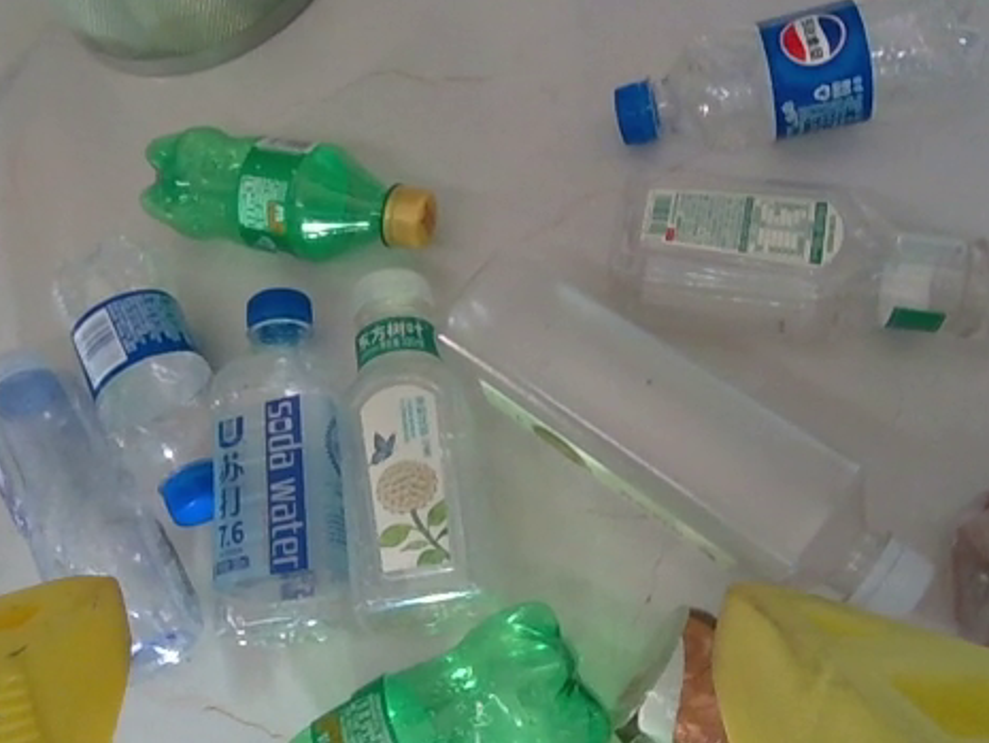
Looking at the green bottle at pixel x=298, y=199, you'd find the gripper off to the right in this shot.
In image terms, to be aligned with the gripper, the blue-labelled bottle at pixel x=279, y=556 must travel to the right.
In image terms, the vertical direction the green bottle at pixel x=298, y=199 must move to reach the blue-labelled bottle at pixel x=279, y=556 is down.
